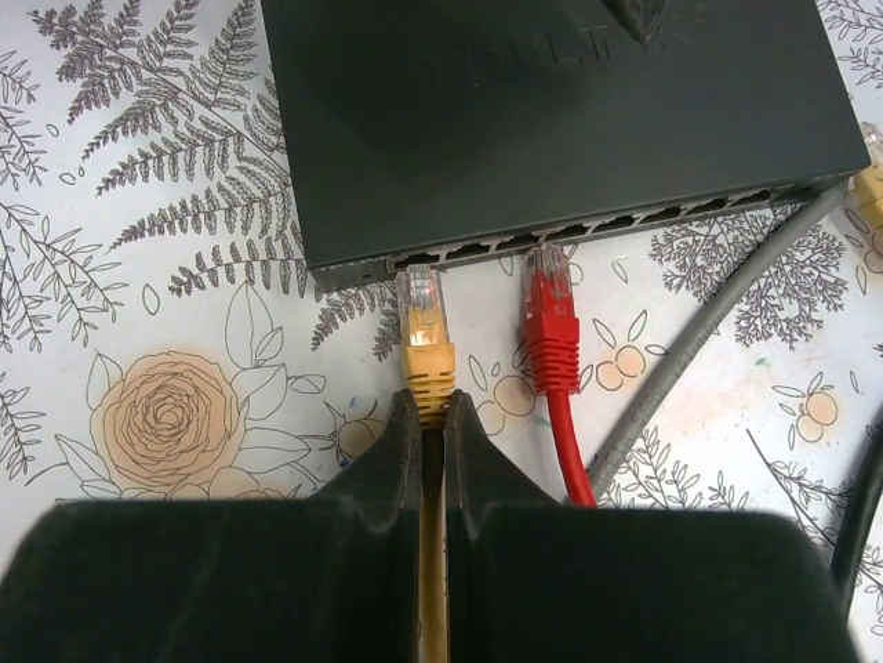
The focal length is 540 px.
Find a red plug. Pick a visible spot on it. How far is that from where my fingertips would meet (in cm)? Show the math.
Where the fingertips would meet: at (436, 407), depth ≈ 14.9 cm
Red plug: at (549, 323), depth ≈ 14.9 cm
Forward = object depth − fingertip depth = 14.9 − 14.9 = 0.0 cm
Right of the fingertips ≈ 3.1 cm
Down from the fingertips ≈ -2.3 cm
Straight-line distance = √(forward² + right² + down²) = √(0.0² + 3.1² + (-2.3)²) = 3.9 cm
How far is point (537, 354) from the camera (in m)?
0.15
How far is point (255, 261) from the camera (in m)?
0.16
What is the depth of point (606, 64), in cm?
15.1
